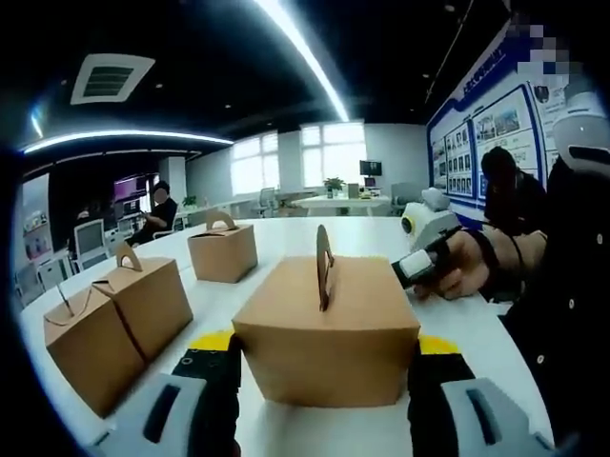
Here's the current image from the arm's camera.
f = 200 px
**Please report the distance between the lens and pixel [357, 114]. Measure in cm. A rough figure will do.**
approx. 400 cm

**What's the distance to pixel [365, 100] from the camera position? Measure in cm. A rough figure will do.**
approx. 314 cm

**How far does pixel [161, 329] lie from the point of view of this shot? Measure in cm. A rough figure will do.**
approx. 15 cm

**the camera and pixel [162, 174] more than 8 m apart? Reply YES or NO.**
NO

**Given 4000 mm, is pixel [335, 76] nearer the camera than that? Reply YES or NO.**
YES

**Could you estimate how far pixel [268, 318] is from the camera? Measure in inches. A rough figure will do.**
approx. 4 in

